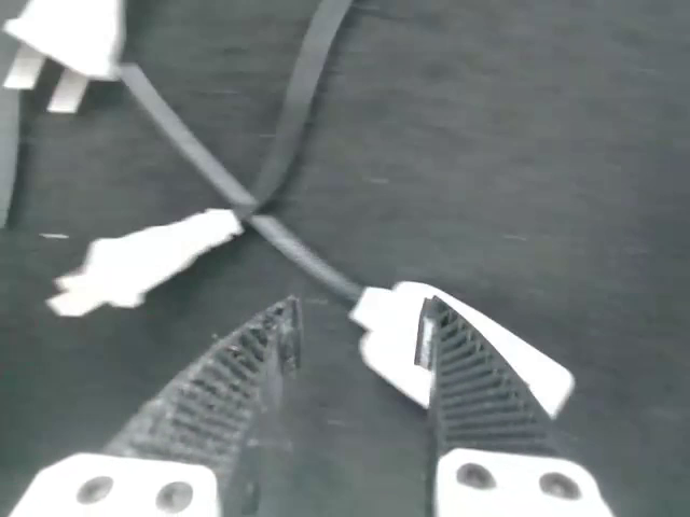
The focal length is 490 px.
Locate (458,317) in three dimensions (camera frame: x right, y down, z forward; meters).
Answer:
(0.029, 0.016, 0.118)

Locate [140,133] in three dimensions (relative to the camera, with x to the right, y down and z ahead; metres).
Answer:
(-0.060, -0.036, 0.150)

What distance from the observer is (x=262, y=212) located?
150mm

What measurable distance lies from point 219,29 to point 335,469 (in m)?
0.139

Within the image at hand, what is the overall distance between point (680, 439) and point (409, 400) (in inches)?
3.39

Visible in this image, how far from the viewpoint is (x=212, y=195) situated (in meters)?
0.150

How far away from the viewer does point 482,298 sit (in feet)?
0.495

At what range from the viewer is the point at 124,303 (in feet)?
0.458

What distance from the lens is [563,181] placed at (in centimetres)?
15.1

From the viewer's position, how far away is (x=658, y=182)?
0.151 meters

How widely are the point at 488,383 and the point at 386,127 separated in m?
0.085

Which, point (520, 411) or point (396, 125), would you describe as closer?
point (520, 411)

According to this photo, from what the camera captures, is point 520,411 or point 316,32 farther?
point 316,32

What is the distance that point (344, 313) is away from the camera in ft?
0.495

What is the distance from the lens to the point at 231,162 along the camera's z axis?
150 millimetres

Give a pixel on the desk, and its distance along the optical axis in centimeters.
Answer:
[518, 129], 15.0 centimeters

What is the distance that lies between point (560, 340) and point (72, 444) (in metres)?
0.153
